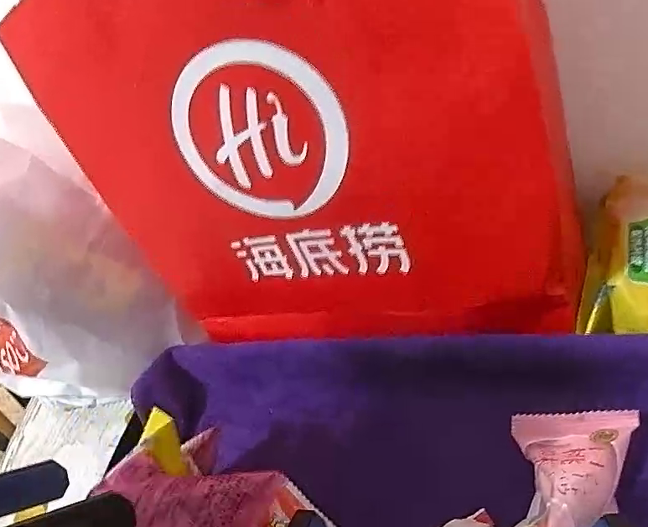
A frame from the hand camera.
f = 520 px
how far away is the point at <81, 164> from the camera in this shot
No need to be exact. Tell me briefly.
The point at <81, 164> appears at a camera distance of 0.25 m.

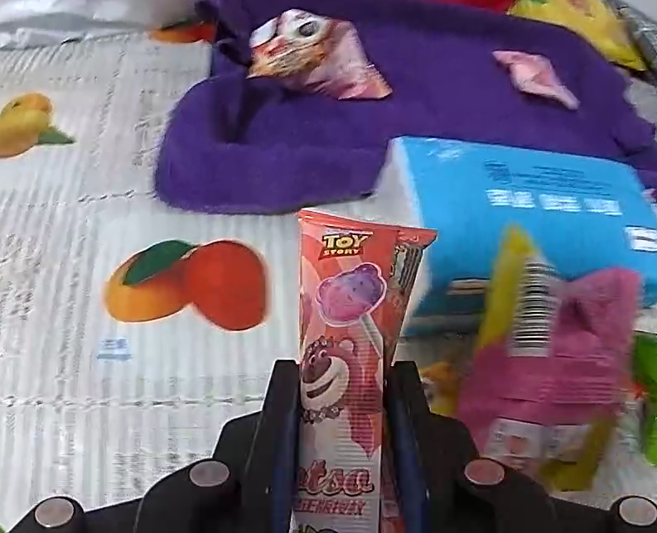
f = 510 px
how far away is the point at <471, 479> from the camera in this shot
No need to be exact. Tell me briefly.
The point at <471, 479> appears at a camera distance of 0.07 m.

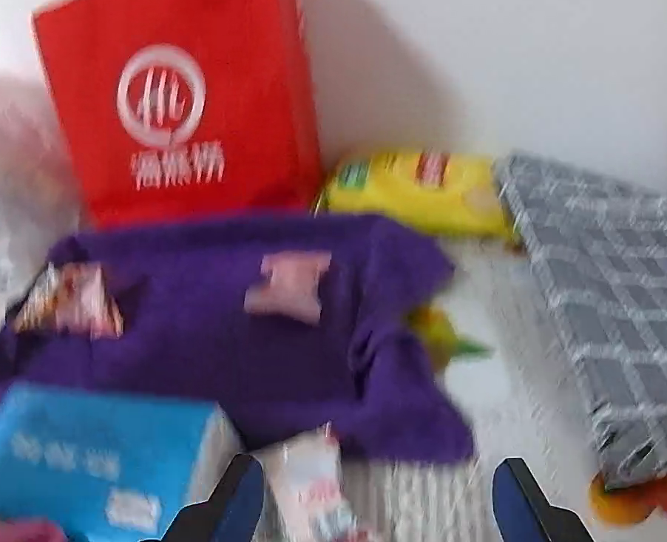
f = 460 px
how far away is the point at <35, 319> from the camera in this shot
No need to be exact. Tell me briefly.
The point at <35, 319> appears at a camera distance of 0.31 m.

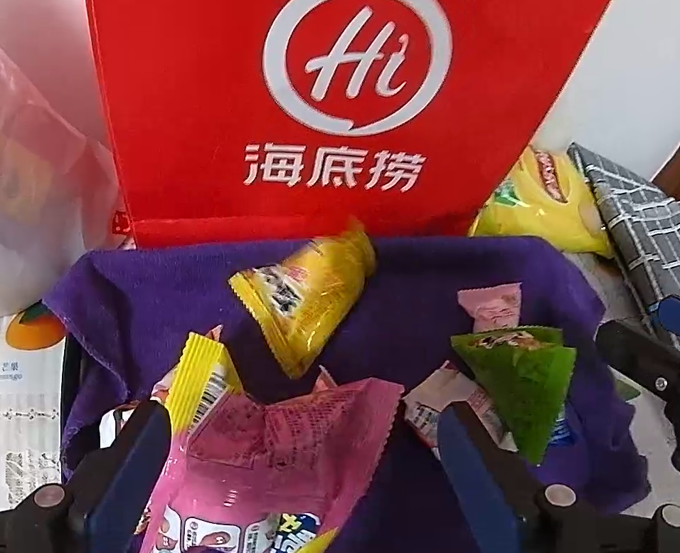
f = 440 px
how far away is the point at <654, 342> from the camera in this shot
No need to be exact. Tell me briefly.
The point at <654, 342> appears at a camera distance of 0.13 m.

